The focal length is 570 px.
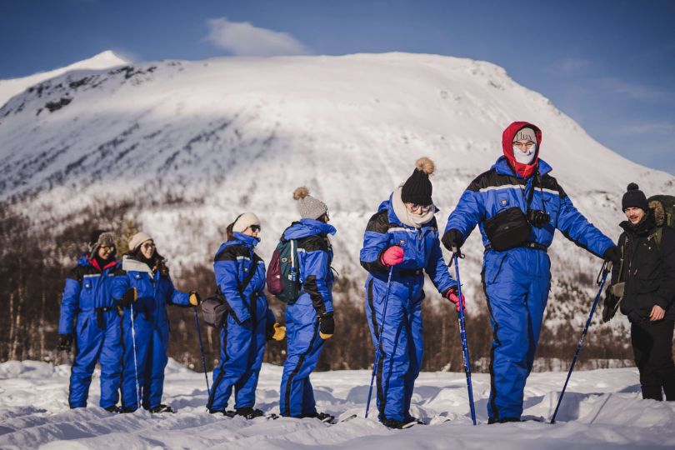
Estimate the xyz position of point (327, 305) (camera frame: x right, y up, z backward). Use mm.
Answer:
(-106, -818, -5758)

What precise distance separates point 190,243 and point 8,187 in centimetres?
3440

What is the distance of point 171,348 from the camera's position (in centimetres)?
3950

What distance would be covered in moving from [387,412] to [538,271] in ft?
5.98

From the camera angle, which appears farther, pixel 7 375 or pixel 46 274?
pixel 46 274

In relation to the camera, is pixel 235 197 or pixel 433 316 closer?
pixel 433 316

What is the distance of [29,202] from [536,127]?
3175 inches

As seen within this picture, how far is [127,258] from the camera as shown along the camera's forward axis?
7695 mm

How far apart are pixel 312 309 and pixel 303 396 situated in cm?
97

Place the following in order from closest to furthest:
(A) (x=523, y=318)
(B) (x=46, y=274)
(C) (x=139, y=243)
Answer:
(A) (x=523, y=318) < (C) (x=139, y=243) < (B) (x=46, y=274)

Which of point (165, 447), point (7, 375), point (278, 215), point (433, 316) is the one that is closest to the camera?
point (165, 447)

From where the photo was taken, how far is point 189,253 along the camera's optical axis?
59.5m

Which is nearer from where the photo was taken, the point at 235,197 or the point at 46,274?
the point at 46,274

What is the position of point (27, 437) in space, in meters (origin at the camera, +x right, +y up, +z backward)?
(-2.12, -1.46, -3.88)

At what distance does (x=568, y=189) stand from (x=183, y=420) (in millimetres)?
78763

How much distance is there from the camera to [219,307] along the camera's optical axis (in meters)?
6.59

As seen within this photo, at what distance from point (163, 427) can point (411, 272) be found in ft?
8.59

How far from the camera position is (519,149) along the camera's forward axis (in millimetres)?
4871

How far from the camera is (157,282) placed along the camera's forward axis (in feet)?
26.0

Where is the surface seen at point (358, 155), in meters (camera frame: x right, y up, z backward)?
(2.94, 9.62, -78.25)

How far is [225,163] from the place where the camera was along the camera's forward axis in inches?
3044

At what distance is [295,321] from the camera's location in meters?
5.97

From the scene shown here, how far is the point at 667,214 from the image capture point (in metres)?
5.69
